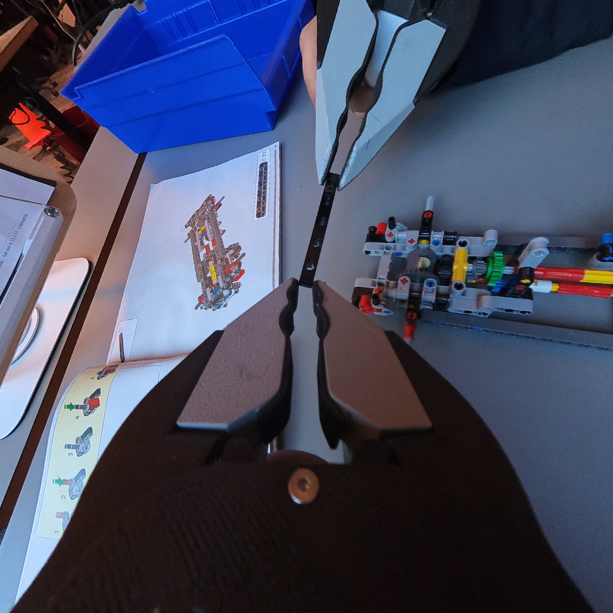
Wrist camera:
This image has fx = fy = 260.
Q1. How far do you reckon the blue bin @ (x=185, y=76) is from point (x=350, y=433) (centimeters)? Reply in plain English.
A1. distance from the blue bin @ (x=185, y=76) to point (x=350, y=433) is roughly 38.8 cm

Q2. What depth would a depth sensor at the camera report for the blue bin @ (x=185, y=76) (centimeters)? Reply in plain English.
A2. From the lens, the blue bin @ (x=185, y=76) is about 28.4 cm away.

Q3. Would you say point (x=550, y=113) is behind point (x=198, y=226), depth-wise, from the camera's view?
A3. No.

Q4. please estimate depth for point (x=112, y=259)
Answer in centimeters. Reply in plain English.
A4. The range from the camera to point (x=112, y=259) is 33.8 cm.

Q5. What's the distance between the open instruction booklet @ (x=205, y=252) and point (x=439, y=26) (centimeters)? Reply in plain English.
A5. The real-world distance between the open instruction booklet @ (x=205, y=252) and point (x=439, y=26) is approximately 25.0 cm.

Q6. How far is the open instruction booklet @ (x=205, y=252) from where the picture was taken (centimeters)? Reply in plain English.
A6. The range from the camera to the open instruction booklet @ (x=205, y=252) is 28.0 cm.

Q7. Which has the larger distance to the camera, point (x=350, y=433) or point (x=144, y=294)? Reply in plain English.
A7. Ranking point (x=350, y=433) and point (x=144, y=294) by depth, the farther comes out as point (x=144, y=294).

